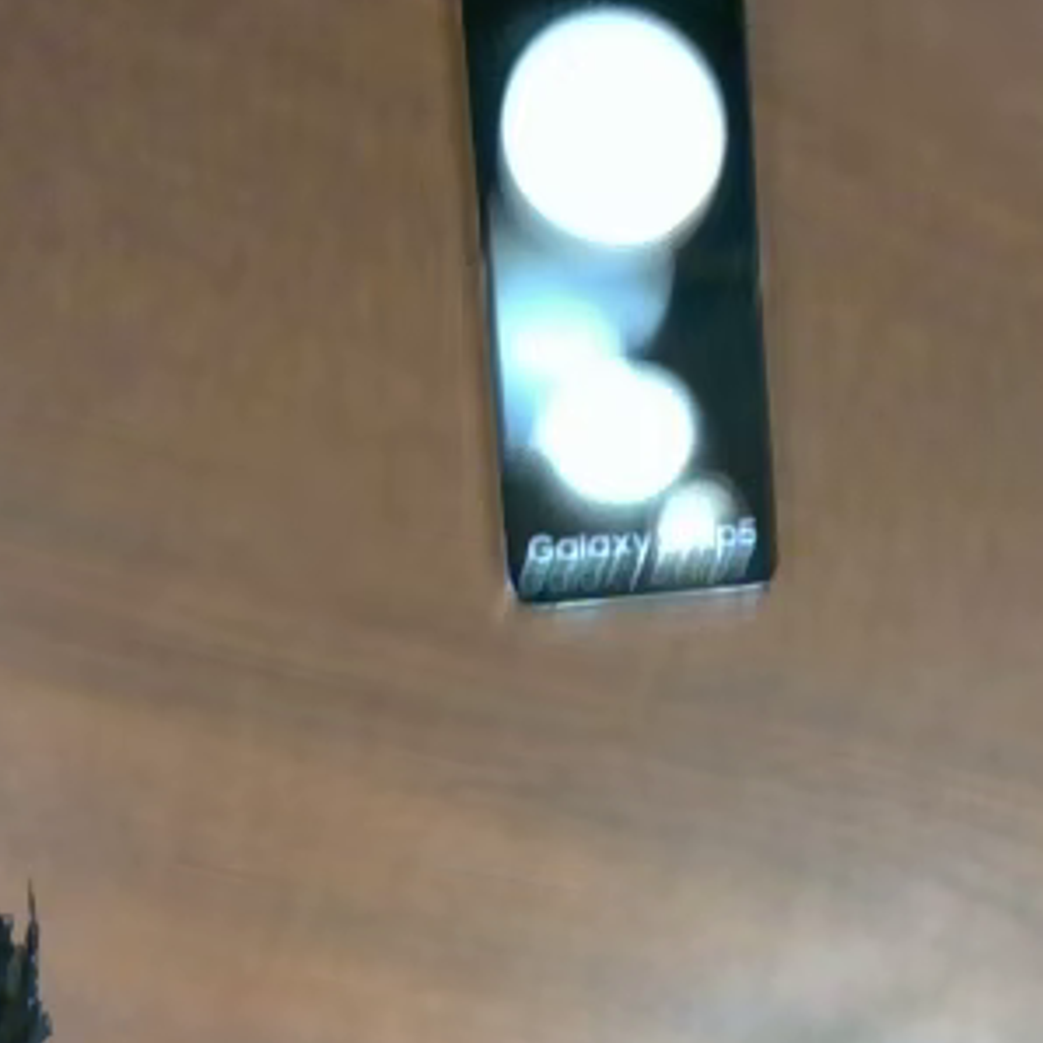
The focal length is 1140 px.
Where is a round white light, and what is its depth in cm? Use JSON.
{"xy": [614, 120], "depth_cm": 29.1}
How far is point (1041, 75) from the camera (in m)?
0.309
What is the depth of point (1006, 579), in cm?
31.6
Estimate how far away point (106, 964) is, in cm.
28.7
